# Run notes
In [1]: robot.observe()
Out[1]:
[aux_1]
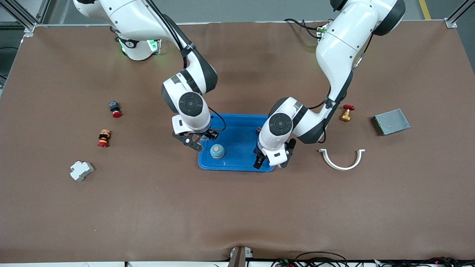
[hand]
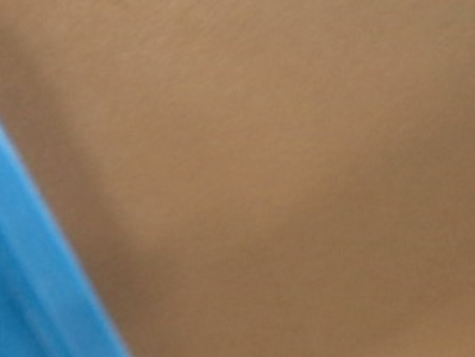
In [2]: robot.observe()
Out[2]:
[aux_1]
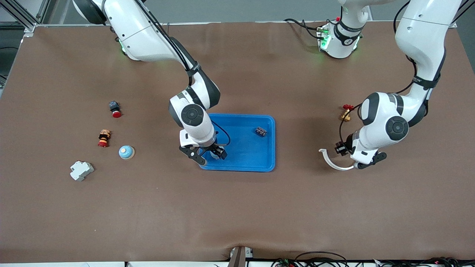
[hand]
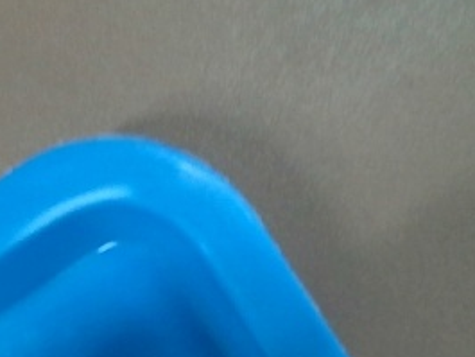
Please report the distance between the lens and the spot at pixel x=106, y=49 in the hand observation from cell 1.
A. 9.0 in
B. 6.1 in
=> A
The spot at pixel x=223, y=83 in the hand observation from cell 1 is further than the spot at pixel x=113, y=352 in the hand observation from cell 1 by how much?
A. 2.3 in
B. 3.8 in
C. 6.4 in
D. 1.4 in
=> D
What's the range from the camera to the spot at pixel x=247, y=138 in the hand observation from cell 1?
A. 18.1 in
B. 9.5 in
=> B
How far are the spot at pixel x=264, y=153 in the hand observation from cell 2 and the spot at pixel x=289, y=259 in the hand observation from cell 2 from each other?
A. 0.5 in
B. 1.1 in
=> B
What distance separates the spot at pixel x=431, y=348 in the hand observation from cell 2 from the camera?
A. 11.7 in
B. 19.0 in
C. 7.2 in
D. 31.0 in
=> C
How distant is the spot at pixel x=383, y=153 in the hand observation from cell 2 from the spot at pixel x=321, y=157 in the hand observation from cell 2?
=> 0.6 in.
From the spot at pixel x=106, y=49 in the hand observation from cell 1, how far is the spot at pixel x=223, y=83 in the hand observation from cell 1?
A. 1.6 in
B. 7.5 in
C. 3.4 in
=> A
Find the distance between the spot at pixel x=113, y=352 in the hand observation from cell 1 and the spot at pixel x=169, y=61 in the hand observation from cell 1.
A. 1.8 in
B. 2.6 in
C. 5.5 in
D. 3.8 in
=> D
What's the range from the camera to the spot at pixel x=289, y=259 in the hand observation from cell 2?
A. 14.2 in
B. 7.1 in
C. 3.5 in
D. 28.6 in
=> B
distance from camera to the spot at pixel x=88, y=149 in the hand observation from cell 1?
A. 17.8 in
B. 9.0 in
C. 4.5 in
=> B
